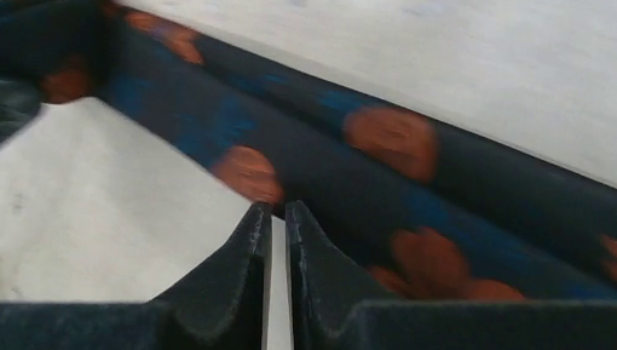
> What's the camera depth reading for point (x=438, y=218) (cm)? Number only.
12.4
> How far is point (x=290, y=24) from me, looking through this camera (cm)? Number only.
14.8
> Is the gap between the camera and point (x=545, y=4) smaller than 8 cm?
no
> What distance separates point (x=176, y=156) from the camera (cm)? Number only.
18.6
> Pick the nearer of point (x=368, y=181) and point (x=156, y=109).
point (x=368, y=181)
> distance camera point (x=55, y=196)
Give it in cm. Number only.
23.9
